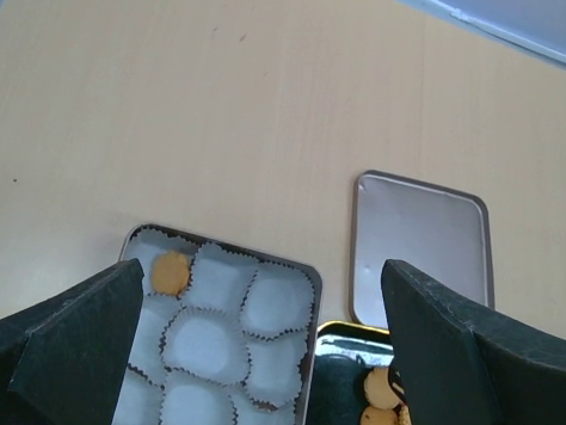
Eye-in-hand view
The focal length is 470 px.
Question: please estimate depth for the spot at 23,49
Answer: Around 466 millimeters.

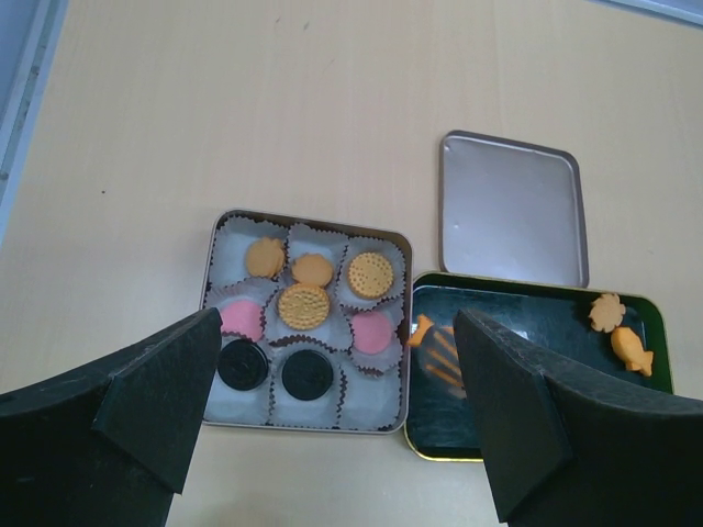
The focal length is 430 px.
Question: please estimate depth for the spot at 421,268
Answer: Around 458 millimeters.

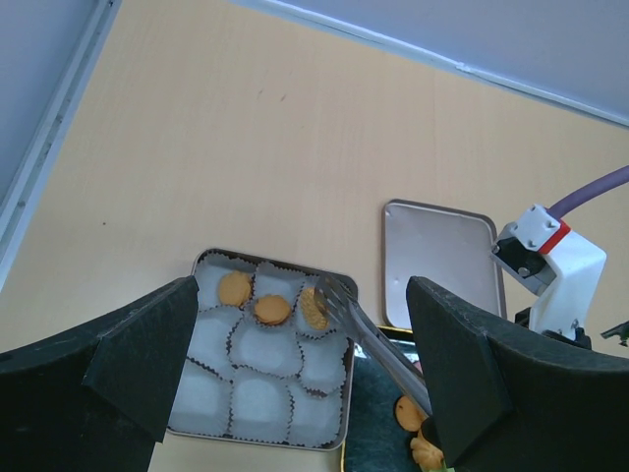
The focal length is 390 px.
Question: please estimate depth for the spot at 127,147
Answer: Around 470 millimeters.

